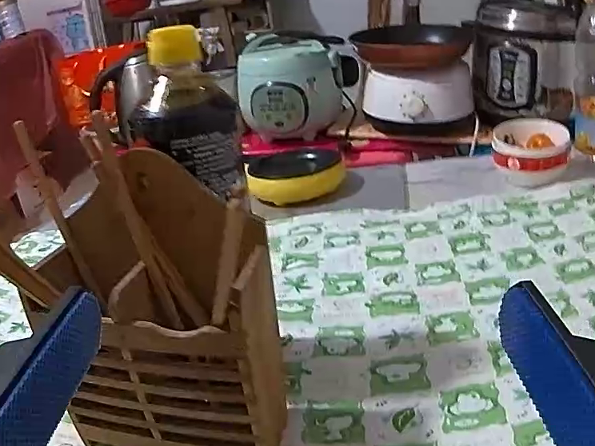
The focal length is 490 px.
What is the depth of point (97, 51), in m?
2.033
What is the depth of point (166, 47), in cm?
30.2
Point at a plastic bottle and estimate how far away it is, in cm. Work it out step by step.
Pixel: (186, 117)
Opposite edges: (176, 26), (187, 170)
Size in the image = √((187 − 176)² + (170 − 26)²) = 144 px
Real size ≈ 9.3 cm
Depth = focal length × real size ÷ size in the image = 490 × 9.3 ÷ 144 = 31.6 cm
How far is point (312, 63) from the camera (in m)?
0.965
